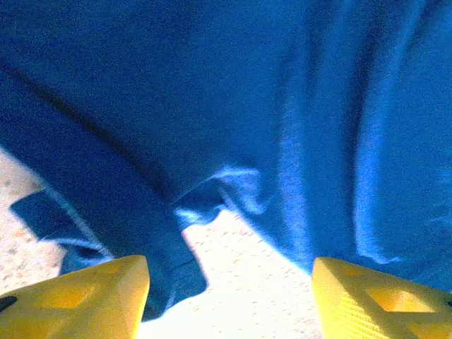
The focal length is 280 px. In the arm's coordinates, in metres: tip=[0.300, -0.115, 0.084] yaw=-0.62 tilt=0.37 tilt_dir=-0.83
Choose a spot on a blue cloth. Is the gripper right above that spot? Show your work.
Blue cloth: at (299, 116)
Spot straight below the gripper: (187, 176)
Error right in the picture ≈ 0.064 m
Error up in the picture ≈ 0.024 m
Picture right, in the arm's axes = (cos(yaw), sin(yaw)) = (cos(-0.62), sin(-0.62)) = (0.814, -0.581)
Picture up, in the arm's axes = (-sin(yaw), cos(yaw)) = (0.581, 0.814)
Move = error right × picture right + error up × picture up = 0.064 × (0.814, -0.581) + 0.024 × (0.581, 0.814) = (0.066, -0.018) m
Target = tip + move = (0.300, -0.115) + (0.066, -0.018) = (0.366, -0.133) m
Length of the move = √(0.066² + (-0.018)²) = 0.068 m
Lined up (within 0.02 m)? 0.068 ≥ 0.02, so no
